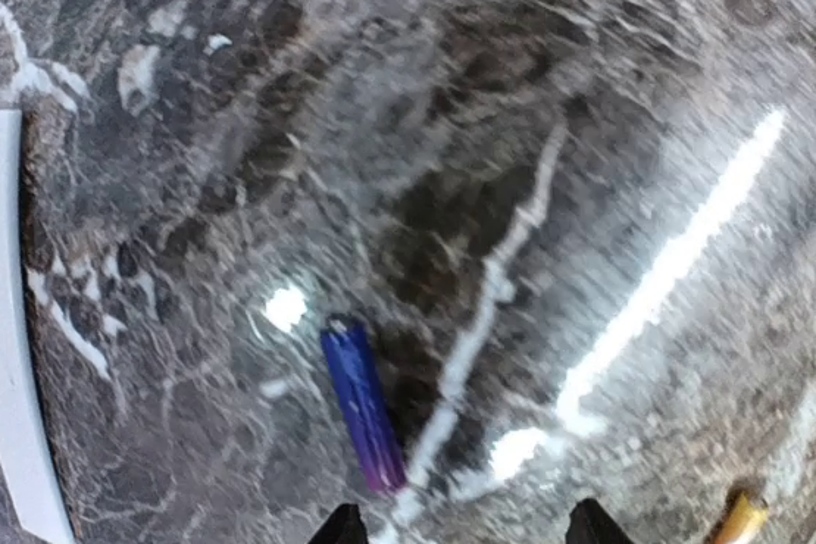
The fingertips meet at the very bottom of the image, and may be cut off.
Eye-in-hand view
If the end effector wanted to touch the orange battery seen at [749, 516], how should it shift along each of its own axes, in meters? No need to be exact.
0.08 m to the right / 0.03 m down / 0.01 m forward
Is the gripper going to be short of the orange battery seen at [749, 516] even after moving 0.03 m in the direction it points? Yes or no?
no
